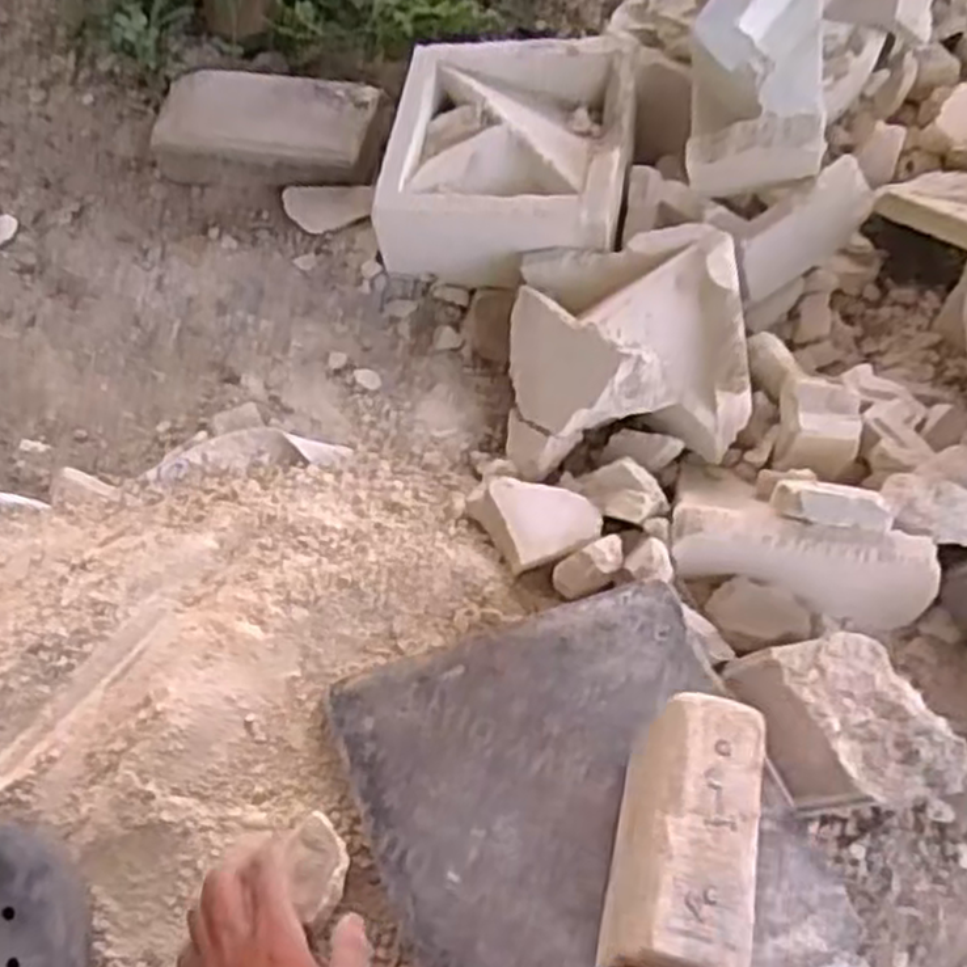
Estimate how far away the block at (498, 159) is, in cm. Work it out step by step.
Endpoints: (382, 160), (631, 160)
Real span ≈ 21.9 cm
Span in the image = 631 - 382 = 249 px
Focal length ≈ 1000 px
Depth = focal length × real span / span in the image = 1000 × 21.9 / 249 = 88.0 cm
